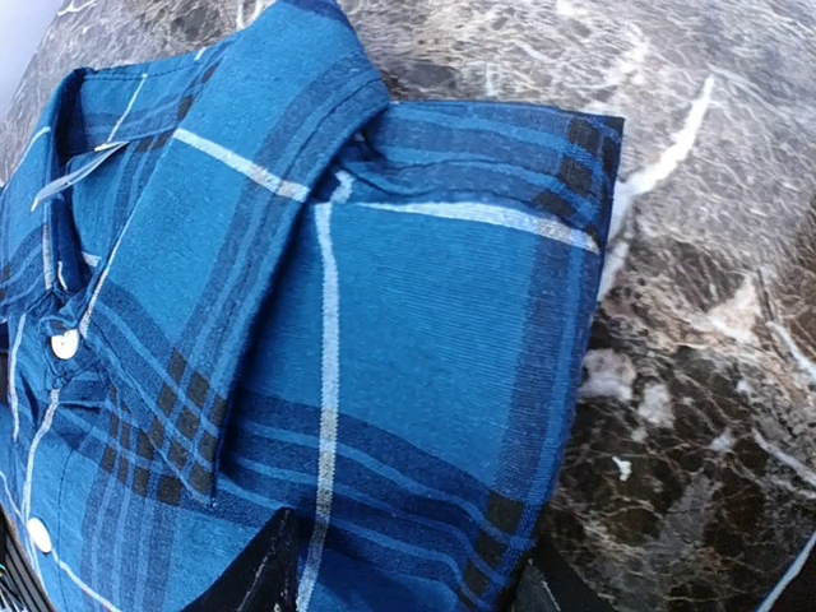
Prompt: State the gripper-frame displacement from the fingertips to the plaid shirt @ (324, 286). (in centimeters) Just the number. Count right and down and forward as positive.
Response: -1.4, -5.5, 1.5

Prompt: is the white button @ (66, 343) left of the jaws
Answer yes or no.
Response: yes

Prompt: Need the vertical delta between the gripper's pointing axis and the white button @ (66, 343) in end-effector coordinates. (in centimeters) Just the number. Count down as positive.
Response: -3.0

